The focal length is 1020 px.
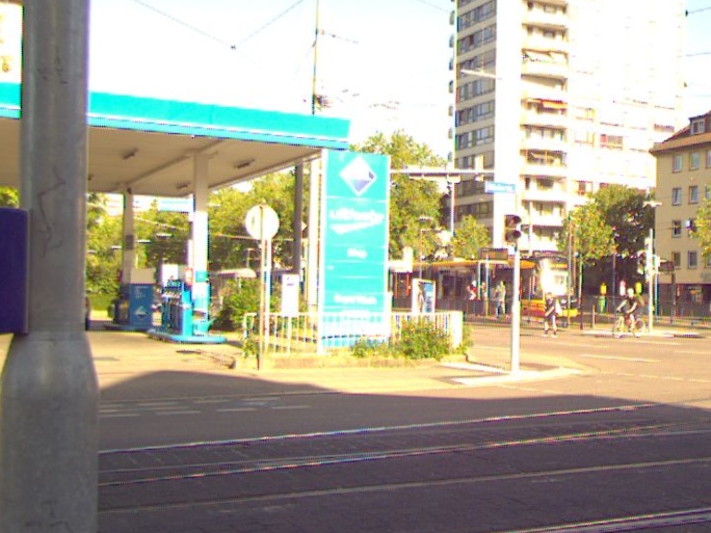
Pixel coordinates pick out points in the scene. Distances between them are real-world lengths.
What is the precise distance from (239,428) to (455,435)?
210 centimetres

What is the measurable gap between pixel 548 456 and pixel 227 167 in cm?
2459

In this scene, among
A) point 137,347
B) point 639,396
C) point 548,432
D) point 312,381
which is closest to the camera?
point 548,432

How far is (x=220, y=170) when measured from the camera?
32.7 m

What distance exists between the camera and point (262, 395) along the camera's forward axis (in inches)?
543

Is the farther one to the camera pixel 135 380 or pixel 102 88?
pixel 102 88

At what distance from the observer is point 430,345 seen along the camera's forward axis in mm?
19852

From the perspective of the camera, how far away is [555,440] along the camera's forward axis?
8885mm

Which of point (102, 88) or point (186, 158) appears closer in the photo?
point (102, 88)

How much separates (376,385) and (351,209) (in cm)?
557

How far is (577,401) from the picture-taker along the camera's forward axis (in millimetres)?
12205

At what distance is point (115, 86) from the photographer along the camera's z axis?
2253 cm

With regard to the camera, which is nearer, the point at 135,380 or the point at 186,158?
the point at 135,380

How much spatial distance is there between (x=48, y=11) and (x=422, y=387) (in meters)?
13.4

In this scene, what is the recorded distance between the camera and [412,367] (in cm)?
1793

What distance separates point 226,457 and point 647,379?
348 inches

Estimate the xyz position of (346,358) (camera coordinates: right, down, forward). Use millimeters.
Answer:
(-108, 1638, 18858)

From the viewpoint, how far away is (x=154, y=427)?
1028cm

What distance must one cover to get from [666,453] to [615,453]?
44 centimetres

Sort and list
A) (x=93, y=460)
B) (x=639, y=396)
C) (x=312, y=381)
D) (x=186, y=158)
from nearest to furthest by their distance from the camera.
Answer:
(x=93, y=460), (x=639, y=396), (x=312, y=381), (x=186, y=158)

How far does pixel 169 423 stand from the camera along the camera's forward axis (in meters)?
10.4

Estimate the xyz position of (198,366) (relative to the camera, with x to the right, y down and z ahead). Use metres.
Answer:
(-2.53, 1.58, 17.31)

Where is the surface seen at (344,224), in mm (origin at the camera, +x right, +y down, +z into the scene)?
(-151, -755, 20032)
